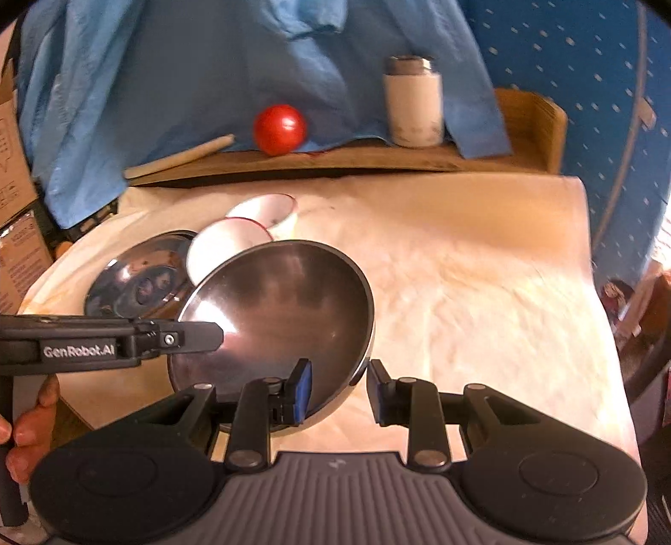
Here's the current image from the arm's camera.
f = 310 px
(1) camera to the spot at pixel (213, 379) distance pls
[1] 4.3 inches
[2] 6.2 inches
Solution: [2]
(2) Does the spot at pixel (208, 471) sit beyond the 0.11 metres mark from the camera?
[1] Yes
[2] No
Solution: [2]
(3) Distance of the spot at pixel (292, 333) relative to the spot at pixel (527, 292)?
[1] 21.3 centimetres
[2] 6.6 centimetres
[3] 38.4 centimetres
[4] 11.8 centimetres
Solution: [1]
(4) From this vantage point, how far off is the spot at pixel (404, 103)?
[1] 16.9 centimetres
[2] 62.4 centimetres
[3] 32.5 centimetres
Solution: [3]
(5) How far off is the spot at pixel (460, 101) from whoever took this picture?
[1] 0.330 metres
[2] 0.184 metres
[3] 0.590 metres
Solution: [1]
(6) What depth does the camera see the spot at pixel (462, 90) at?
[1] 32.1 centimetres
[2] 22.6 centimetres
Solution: [1]
